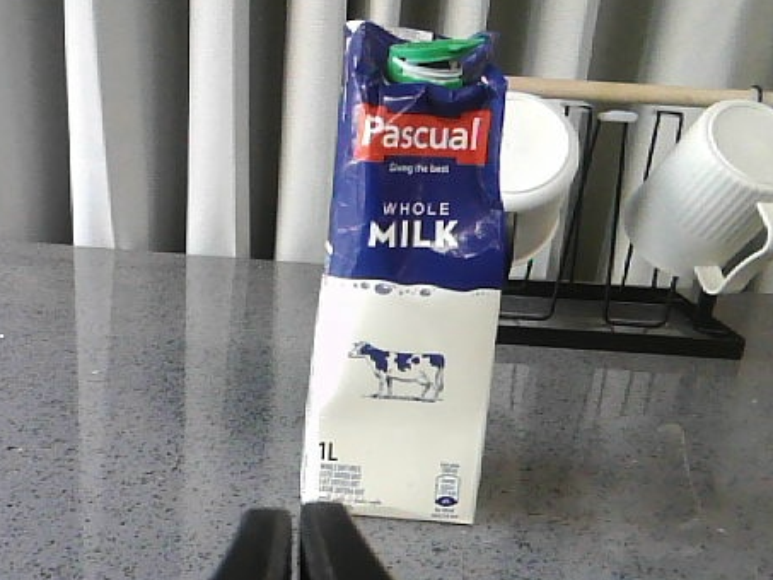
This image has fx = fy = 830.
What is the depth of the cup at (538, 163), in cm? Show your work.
Real size ≈ 10.3 cm
Endpoints: (529, 258), (545, 102)
Apparent size = √((545 − 529)² + (258 − 102)²) = 157 px
Depth = focal length × real size / apparent size = 830 × 10.3 / 157 = 54.5 cm
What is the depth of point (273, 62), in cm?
75.3
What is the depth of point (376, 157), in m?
0.306
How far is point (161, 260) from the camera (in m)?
0.756
